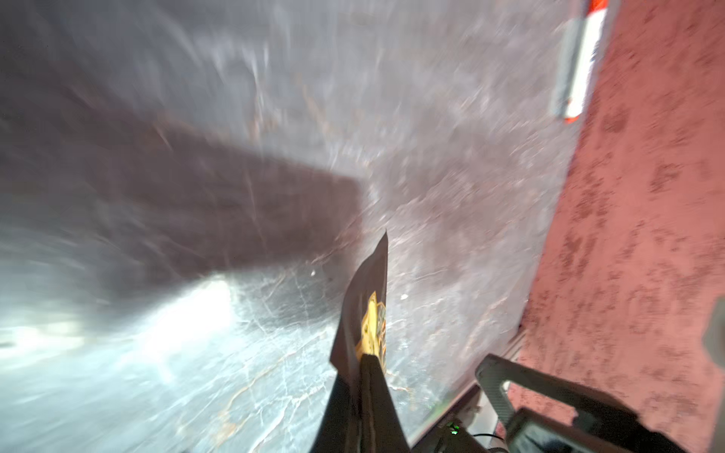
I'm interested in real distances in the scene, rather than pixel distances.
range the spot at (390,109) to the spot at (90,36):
11.9 cm.
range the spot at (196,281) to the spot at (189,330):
2.1 cm.
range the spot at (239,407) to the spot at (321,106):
14.8 cm.
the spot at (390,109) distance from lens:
14.5 cm.
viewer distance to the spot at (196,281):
10.3 cm.
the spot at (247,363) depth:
12.9 cm.
